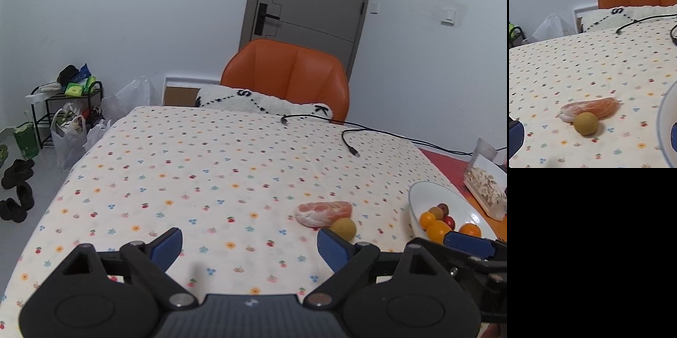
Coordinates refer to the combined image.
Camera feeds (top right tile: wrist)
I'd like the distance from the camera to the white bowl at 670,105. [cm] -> about 21 cm
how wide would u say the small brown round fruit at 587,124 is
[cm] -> about 3 cm
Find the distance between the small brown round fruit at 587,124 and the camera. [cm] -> about 24 cm
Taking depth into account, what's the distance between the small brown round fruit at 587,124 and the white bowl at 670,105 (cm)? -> about 9 cm
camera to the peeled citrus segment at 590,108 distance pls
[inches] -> about 10 in
